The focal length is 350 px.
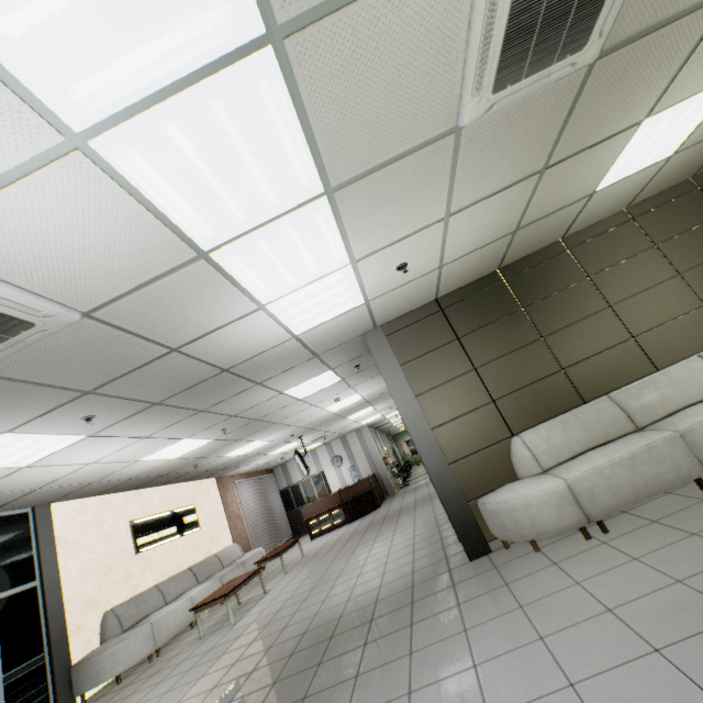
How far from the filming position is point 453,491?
455cm

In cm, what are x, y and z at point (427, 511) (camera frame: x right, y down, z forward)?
(186, 390, 859)

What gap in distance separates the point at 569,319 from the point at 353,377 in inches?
161

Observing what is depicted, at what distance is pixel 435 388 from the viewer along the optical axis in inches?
195

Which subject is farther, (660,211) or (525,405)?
(660,211)

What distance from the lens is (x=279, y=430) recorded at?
9.34 metres

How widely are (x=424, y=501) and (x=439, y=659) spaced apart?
794 centimetres

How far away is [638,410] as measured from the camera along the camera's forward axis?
4219 millimetres

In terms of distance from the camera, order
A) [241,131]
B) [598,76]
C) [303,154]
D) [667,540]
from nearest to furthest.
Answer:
[241,131] < [303,154] < [598,76] < [667,540]

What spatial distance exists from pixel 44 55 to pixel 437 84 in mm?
1876

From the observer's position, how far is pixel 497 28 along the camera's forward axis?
1.85 meters

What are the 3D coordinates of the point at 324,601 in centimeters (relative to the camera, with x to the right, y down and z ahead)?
(-41, 379, 532)

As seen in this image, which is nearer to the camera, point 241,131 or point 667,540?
point 241,131

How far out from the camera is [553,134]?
292 centimetres

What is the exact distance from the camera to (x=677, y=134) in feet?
12.4

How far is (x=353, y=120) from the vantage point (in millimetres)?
2057

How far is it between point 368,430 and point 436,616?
13550 mm

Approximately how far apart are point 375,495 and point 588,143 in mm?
13003

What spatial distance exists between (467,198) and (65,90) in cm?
290

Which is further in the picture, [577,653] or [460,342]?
[460,342]

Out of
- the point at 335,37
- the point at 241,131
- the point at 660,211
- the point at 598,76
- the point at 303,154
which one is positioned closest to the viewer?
the point at 335,37

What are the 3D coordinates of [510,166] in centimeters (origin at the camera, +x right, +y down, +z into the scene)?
(139, -162, 308)

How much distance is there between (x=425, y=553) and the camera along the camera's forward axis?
5.44 m
